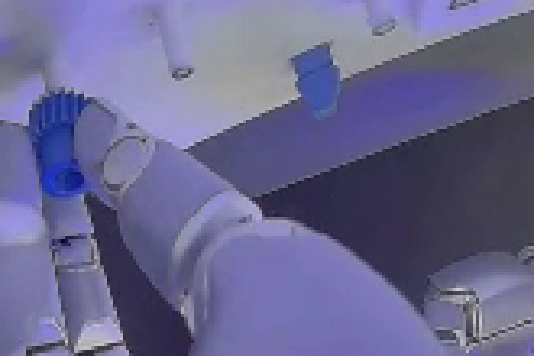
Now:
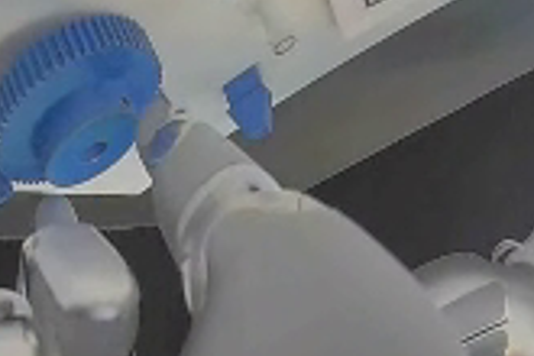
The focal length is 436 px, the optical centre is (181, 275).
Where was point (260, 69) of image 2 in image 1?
[332, 48]
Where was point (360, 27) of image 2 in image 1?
[435, 25]
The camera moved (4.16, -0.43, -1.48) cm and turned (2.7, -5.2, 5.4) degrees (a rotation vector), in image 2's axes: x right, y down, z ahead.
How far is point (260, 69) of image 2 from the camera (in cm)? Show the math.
In image 1: (332, 48)
Lens distortion: too large to triangulate
Estimated depth ≈ 20.9 cm
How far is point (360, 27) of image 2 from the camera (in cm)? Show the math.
In image 1: (435, 25)
Lens distortion: too large to triangulate
Estimated depth ≈ 18.1 cm
